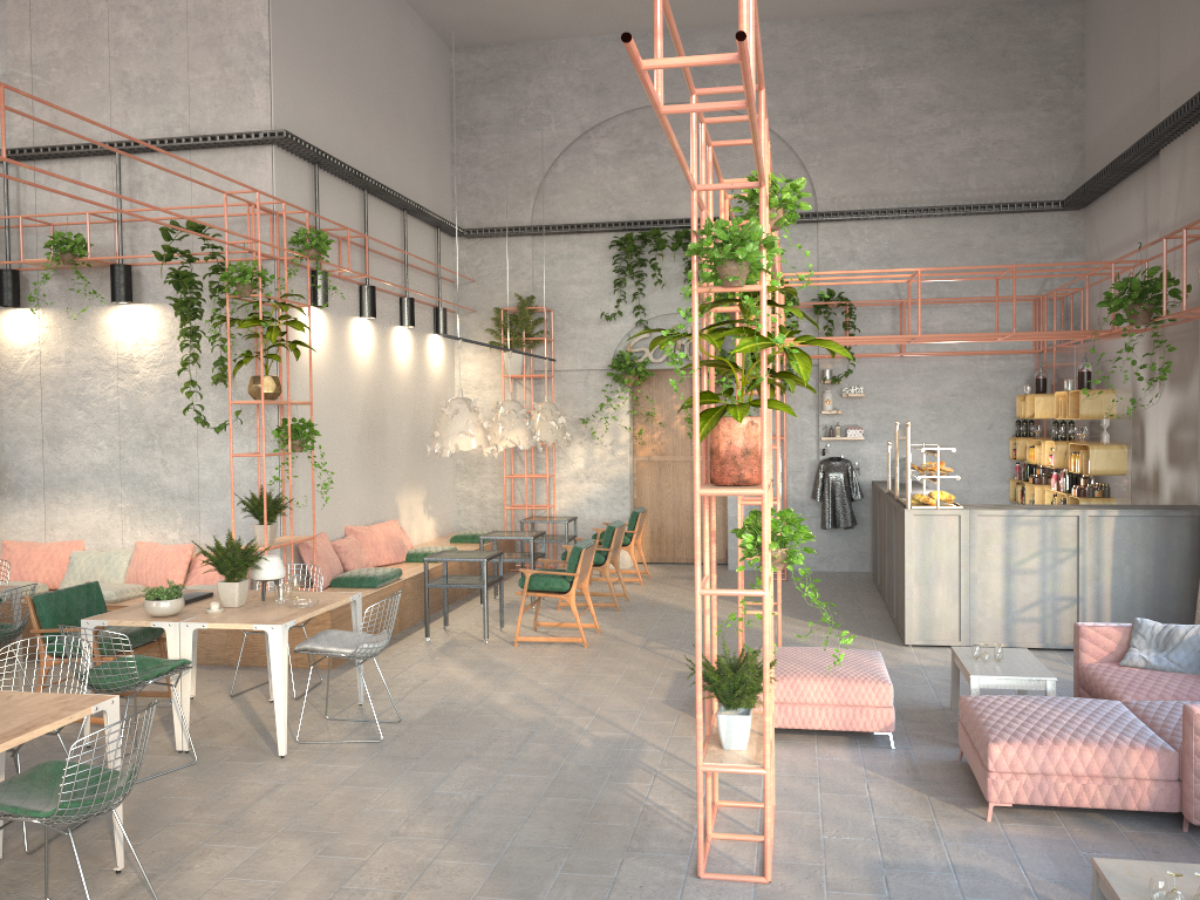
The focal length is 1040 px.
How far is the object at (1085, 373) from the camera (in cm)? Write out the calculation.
Edge pixels: (1085, 356), (1084, 388)
Actual span ≈ 33.3 cm
Apparent span = √((1085 − 1084)² + (388 − 356)²) = 32 px
Depth = focal length × actual span ÷ apparent span = 1040 × 33.3 ÷ 32 = 1082.2 cm
